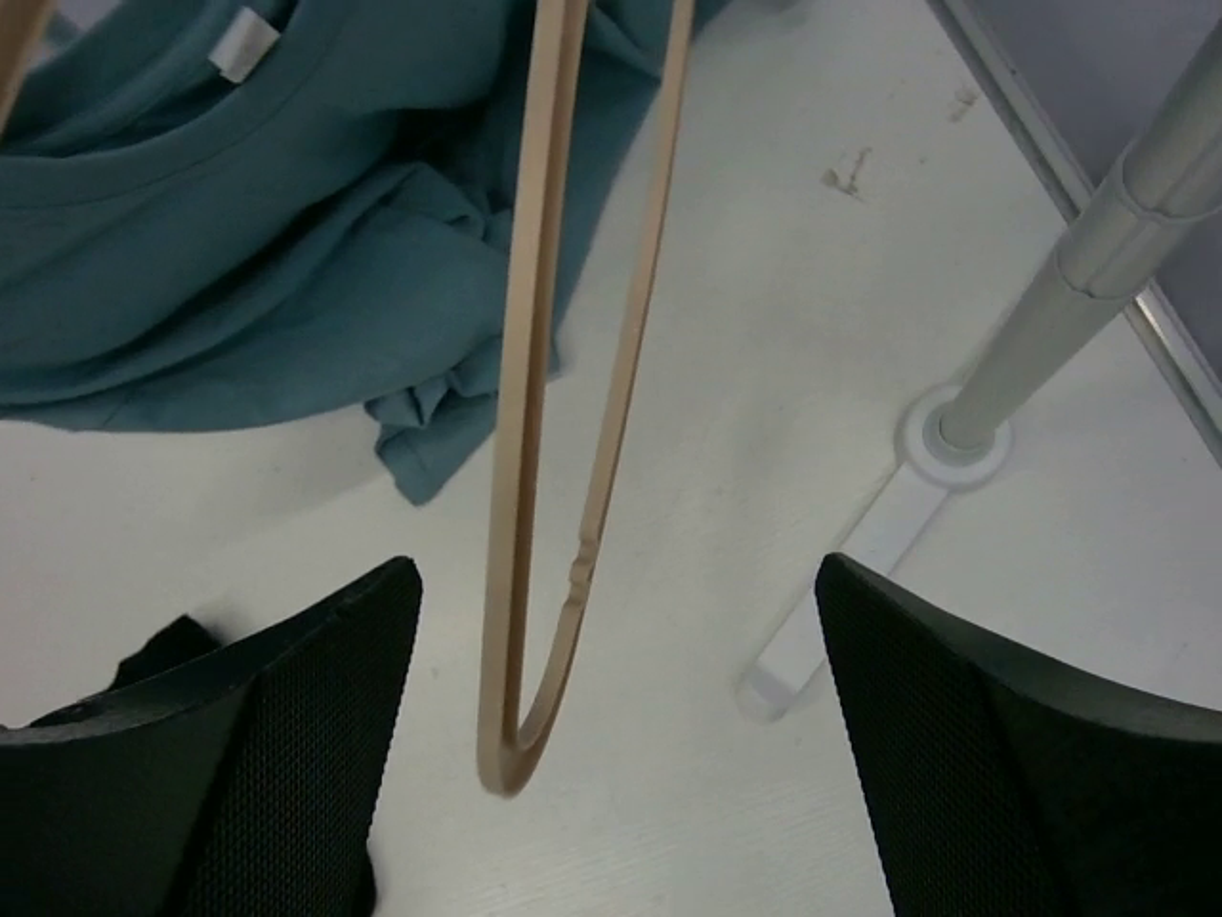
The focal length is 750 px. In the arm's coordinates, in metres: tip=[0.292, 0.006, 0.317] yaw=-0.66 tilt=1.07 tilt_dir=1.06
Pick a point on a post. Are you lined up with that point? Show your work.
Post: pixel (1070, 287)
Where the gripper would land, going straight down: (759, 588)
Offset right in the picture ~ 0.104 m
Offset up in the picture ~ 0.070 m
Picture right, in the arm's axes = (cos(yaw), sin(yaw)) = (cos(-0.66), sin(-0.66)) = (0.790, -0.613)
Picture up, in the arm's axes = (-sin(yaw), cos(yaw)) = (0.613, 0.790)
Move = offset right * picture right + offset up * picture up = 0.104 * (0.790, -0.613) + 0.070 * (0.613, 0.790) = (0.125, -0.008) m
Goal = tip + move = (0.292, 0.006) + (0.125, -0.008) = (0.417, -0.002) m
Length of the move = sqrt(0.125**2 + (-0.008)**2) = 0.125 m
Lined up (within 0.02 m)? 0.125 >= 0.02, so no
